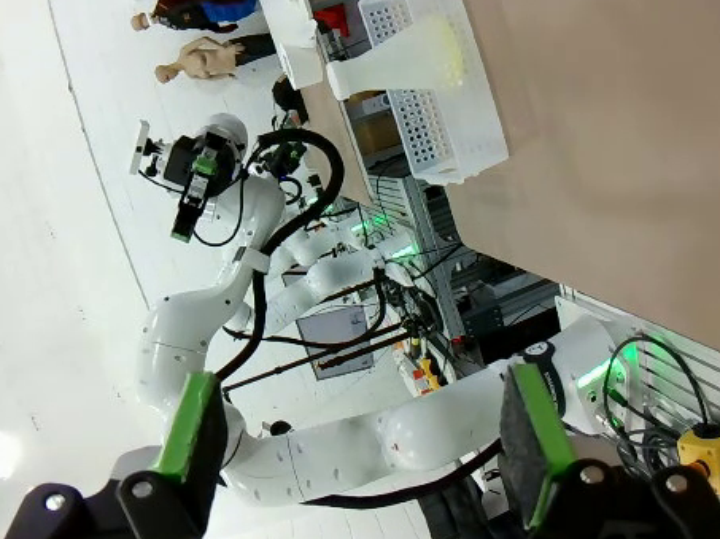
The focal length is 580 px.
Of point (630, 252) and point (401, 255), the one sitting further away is point (401, 255).
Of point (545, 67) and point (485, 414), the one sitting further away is point (485, 414).
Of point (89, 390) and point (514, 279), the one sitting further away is point (89, 390).
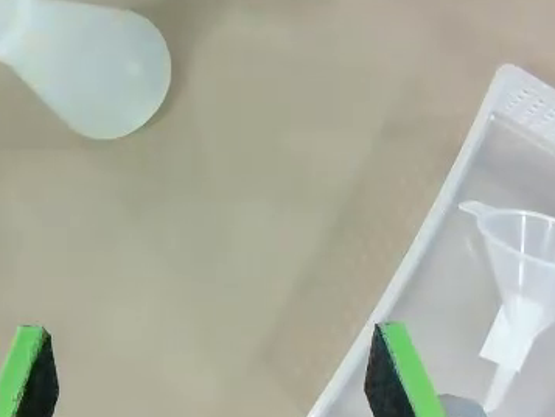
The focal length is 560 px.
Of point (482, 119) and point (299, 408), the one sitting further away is point (299, 408).
